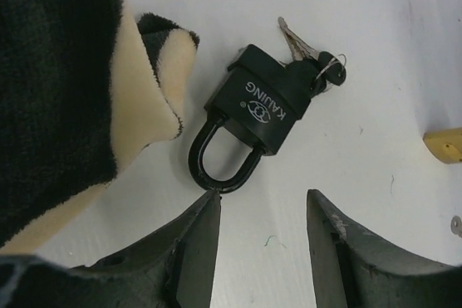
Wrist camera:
Are the gripper and the key at (331,68) aligned to within 20 mm? Reply YES or NO.
Answer: NO
what sideways move puts the gripper in line with the brass padlock in millimeters?
Answer: 183 mm right
Tell me the along-axis distance from the gripper's tips to the brass padlock. In millimeters, please.
Answer: 121 mm
